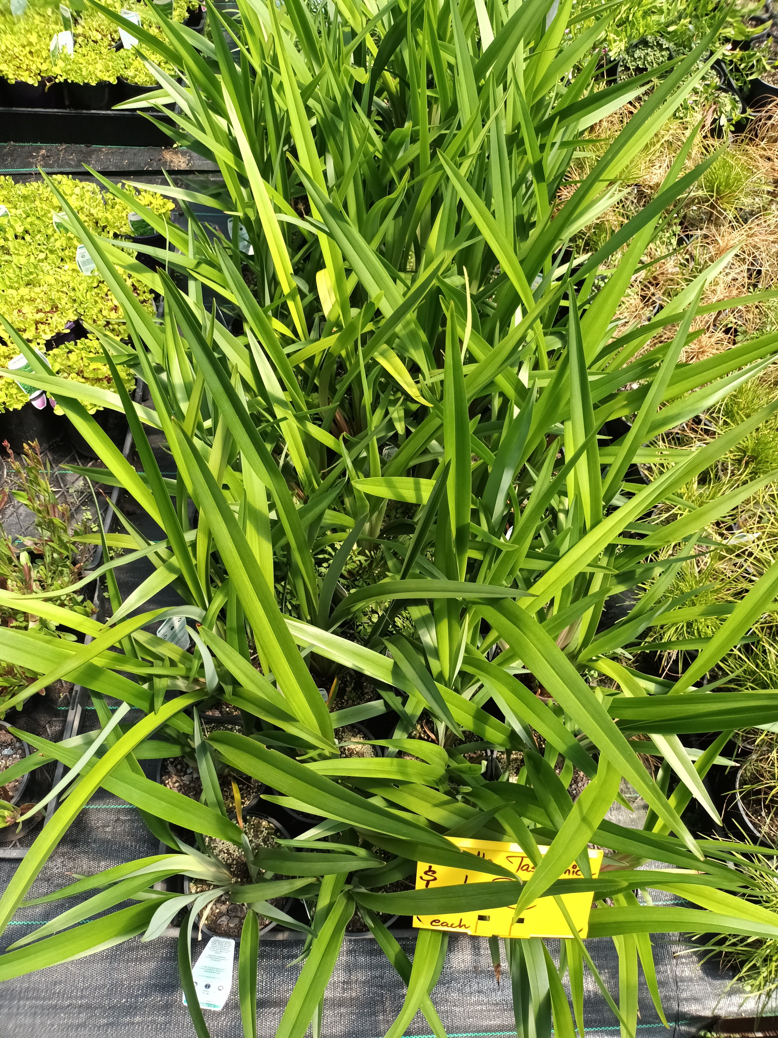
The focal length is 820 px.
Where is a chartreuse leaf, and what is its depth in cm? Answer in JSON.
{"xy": [246, 433], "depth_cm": 77.6}
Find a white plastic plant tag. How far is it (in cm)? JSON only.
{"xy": [214, 973], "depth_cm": 88.8}
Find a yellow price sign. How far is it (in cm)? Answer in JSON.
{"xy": [502, 918], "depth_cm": 78.4}
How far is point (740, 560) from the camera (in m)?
1.247
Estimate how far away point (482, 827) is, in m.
0.783
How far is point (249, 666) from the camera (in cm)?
74.5
